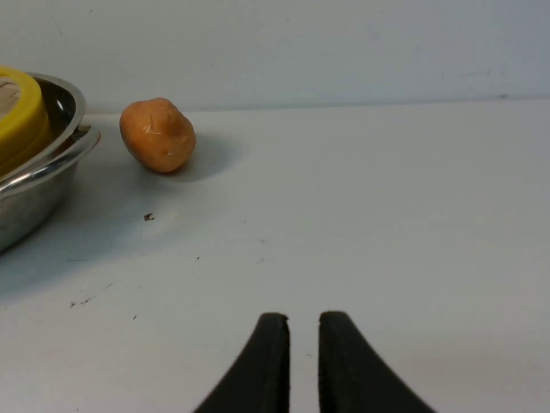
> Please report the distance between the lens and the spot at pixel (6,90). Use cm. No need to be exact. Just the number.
42
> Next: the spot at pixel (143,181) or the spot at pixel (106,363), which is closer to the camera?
spot at pixel (106,363)
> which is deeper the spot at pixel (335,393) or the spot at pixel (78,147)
spot at pixel (78,147)
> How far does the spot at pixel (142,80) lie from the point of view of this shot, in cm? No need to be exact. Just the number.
58
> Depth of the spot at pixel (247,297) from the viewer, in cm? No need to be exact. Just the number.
34
